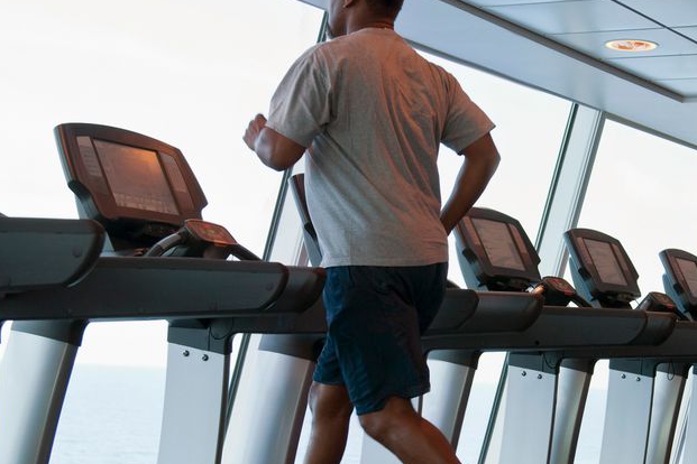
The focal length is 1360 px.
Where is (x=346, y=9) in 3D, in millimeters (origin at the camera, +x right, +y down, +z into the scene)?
(-3, -506, 3120)

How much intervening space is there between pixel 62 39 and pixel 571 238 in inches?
109

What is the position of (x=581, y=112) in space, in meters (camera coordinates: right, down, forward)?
(1.70, -0.87, 9.82)

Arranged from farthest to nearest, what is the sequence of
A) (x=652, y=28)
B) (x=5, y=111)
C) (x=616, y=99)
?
(x=616, y=99)
(x=652, y=28)
(x=5, y=111)

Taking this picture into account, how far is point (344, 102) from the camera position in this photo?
2969 mm

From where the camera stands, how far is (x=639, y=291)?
18.3 feet

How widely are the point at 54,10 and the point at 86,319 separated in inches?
145

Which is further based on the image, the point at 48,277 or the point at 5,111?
the point at 5,111

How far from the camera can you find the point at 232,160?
23.5 ft

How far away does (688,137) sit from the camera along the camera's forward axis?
1092 cm

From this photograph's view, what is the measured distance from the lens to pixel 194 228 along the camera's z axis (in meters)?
3.49

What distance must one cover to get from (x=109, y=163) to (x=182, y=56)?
371 centimetres

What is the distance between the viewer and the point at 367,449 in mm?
4691

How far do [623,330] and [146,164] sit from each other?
2074 millimetres

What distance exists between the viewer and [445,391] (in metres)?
4.79

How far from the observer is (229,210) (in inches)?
281

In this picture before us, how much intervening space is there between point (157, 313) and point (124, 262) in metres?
0.22

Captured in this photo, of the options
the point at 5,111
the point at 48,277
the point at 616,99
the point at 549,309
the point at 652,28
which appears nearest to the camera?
the point at 48,277

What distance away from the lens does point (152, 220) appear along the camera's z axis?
3.57m

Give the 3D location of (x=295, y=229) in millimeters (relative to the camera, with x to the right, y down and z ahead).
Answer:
(-279, -14, 7317)

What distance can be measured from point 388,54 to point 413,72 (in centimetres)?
8

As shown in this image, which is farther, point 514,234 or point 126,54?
point 126,54
